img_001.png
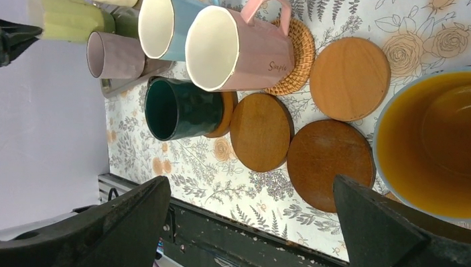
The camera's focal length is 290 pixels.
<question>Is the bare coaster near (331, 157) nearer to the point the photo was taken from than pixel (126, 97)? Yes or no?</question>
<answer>yes</answer>
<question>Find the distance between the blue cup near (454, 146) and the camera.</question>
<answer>23.4 cm</answer>
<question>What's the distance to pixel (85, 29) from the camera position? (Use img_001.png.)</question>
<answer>59.0 cm</answer>
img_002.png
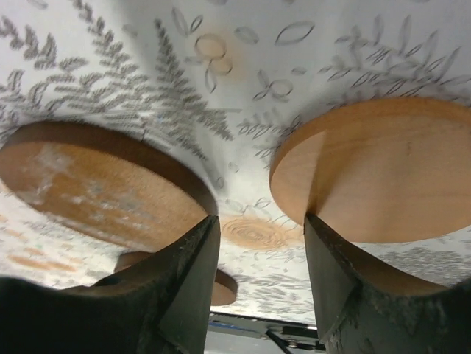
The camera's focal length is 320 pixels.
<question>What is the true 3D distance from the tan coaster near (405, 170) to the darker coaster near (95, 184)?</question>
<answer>13.2 cm</answer>
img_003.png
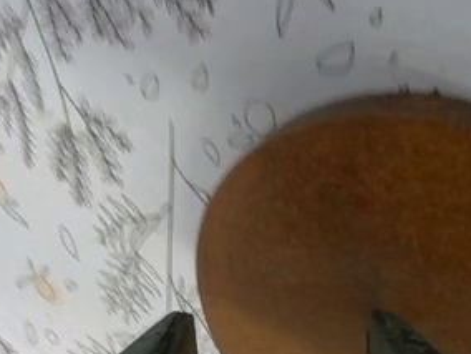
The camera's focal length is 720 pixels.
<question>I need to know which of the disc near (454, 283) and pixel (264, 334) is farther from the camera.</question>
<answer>pixel (264, 334)</answer>
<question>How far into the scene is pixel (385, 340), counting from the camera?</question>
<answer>12.5 cm</answer>
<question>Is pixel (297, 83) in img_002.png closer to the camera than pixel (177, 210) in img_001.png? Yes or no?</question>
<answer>yes</answer>
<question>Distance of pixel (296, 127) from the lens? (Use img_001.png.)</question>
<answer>36.9 cm</answer>
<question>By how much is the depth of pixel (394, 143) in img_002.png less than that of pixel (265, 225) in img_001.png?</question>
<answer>32.3 cm</answer>
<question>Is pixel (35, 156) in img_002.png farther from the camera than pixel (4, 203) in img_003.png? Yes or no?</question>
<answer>no</answer>
